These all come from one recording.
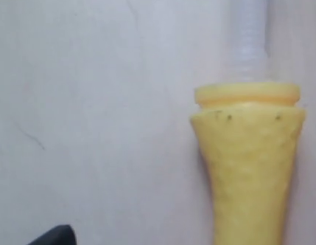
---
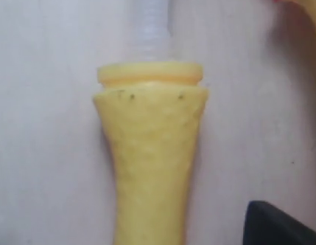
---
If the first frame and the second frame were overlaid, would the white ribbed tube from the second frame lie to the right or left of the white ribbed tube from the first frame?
left

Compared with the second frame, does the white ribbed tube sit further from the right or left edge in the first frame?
left

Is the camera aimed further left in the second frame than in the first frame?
no

